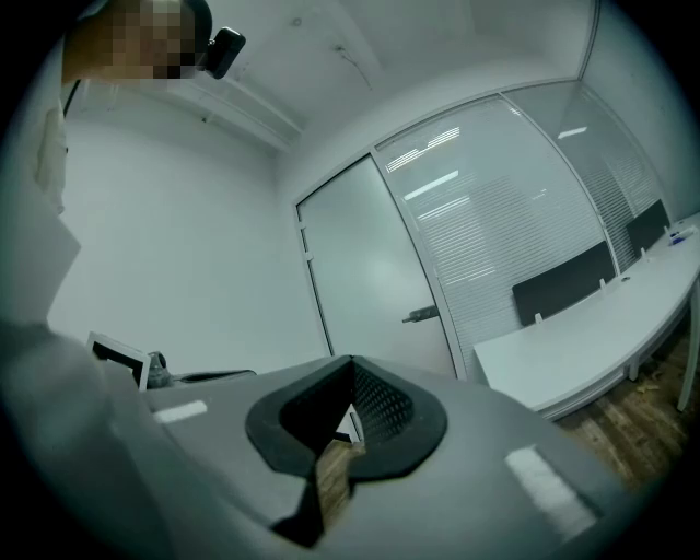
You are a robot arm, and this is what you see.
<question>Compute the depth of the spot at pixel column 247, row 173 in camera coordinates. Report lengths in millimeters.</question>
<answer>Looks like 1431 mm.</answer>
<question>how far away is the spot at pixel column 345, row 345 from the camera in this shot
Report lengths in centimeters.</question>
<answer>The camera is 116.5 cm from the spot at pixel column 345, row 345.</answer>
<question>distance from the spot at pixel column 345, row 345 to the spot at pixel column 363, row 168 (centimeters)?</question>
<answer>About 137.2 cm.</answer>
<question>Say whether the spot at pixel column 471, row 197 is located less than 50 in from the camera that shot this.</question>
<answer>yes</answer>
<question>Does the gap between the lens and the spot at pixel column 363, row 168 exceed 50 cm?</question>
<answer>yes</answer>
